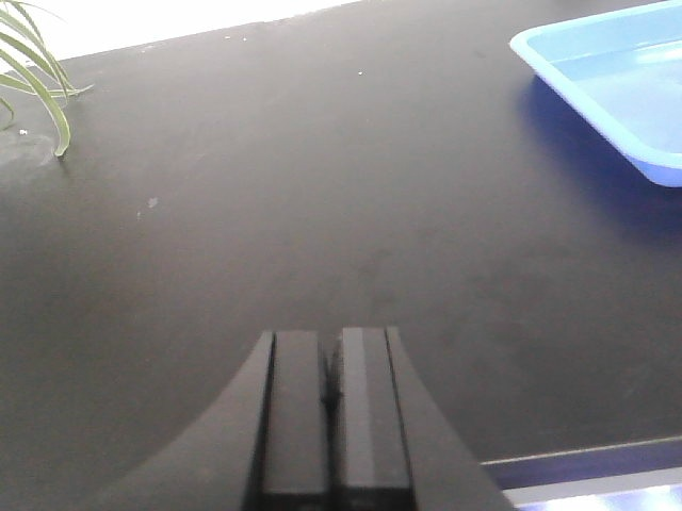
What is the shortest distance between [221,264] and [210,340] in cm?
6.6

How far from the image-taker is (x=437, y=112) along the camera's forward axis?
1.524 feet

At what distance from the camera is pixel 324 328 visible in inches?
11.37

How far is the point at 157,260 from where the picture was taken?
36.8cm

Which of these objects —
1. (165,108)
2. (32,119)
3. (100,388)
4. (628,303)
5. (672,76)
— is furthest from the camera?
(32,119)

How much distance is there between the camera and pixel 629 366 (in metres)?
0.238

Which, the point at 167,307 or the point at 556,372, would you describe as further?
the point at 167,307

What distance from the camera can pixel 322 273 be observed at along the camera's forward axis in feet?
1.065

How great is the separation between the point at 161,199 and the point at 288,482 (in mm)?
387

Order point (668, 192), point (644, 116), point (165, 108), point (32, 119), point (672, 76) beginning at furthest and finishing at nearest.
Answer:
point (32, 119) > point (165, 108) > point (672, 76) > point (644, 116) > point (668, 192)

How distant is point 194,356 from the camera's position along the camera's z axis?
0.955ft

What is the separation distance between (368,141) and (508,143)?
0.373 ft

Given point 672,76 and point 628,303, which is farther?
point 672,76

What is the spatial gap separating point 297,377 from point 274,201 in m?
0.309

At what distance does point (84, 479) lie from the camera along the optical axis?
0.244 meters

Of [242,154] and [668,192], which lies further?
[242,154]

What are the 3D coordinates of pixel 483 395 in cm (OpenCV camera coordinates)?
(6.9, 7.4, 24.0)

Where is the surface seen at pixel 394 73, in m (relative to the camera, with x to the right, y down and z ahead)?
(0.067, -0.167, 0.549)

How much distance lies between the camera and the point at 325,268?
0.328m

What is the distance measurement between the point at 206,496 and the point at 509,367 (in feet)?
0.695

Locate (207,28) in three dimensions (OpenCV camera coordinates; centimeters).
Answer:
(-19.2, -31.9, 81.7)

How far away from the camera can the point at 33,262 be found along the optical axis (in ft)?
1.295
